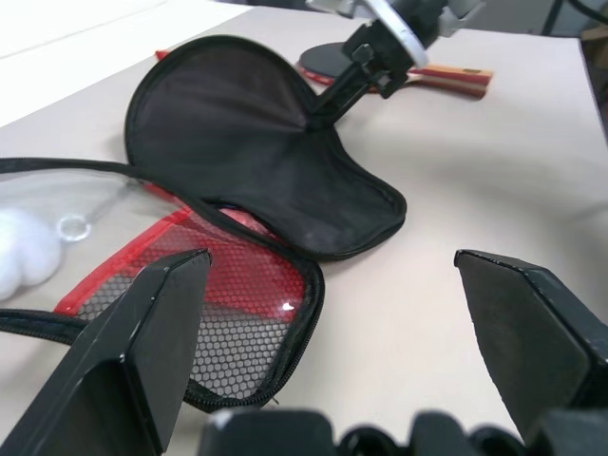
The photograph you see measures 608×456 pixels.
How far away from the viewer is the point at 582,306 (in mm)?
67

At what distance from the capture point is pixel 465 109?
1.372 ft

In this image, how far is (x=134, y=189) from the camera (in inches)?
12.18

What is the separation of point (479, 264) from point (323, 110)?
0.283 m

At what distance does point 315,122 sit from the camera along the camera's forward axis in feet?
1.166

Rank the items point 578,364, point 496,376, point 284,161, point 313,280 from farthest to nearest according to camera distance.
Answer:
point 284,161
point 313,280
point 496,376
point 578,364

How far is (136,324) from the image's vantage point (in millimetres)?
63

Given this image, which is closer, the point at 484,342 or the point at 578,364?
the point at 578,364

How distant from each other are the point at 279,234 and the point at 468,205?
6.15 inches

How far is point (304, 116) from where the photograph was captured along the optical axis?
36.1cm

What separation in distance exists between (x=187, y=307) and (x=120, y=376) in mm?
26

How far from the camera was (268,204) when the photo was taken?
29.1 cm

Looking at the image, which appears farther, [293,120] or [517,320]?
[293,120]

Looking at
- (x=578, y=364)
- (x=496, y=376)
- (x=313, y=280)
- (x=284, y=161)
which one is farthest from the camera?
(x=284, y=161)

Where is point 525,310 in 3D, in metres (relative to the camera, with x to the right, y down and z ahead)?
(0.043, 0.016, 0.073)

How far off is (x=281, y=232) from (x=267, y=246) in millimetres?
14

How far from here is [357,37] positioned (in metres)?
0.296

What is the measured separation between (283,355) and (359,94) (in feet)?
0.774

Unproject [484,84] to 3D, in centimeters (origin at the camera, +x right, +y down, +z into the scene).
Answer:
(20.9, -17.1, 43.4)

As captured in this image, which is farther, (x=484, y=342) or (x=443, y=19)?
(x=443, y=19)

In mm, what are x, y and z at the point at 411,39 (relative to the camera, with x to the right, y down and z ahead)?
(79, -141, 275)

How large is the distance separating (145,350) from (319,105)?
316mm

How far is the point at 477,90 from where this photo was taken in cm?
43.8
